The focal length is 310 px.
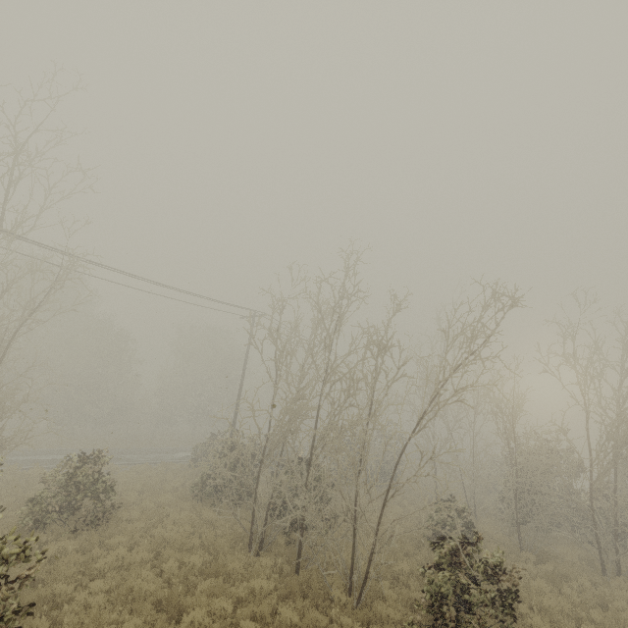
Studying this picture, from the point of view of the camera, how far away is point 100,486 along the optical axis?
11797 mm

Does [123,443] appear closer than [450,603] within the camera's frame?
No

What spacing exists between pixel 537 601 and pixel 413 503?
11.3m

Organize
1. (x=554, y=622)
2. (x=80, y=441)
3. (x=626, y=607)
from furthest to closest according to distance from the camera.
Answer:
(x=80, y=441) > (x=626, y=607) > (x=554, y=622)

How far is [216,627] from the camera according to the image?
21.9 feet

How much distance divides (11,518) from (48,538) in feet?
7.54

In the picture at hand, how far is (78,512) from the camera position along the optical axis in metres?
12.8

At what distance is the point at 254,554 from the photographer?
1156 cm

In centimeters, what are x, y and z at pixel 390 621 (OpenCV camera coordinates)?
(196, 791, 808)

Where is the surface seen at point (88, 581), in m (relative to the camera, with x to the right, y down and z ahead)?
(-6.21, 7.38, 8.66)

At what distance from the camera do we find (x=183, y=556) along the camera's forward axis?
9.99 meters

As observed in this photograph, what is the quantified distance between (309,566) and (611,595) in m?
10.6

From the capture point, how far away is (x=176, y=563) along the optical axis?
9.58m

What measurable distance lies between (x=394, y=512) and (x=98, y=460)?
15.4 metres

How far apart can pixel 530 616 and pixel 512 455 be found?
1348cm

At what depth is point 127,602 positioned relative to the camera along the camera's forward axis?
7.90m

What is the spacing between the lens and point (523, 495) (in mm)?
14562

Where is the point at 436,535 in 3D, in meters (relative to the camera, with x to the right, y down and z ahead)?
(5.29, 9.58, 13.59)

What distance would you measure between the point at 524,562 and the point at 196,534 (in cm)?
1326

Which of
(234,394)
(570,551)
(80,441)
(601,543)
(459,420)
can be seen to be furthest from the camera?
(234,394)

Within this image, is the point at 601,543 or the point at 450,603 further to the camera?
the point at 601,543

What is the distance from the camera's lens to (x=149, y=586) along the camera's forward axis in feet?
27.2

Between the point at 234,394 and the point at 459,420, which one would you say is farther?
the point at 234,394
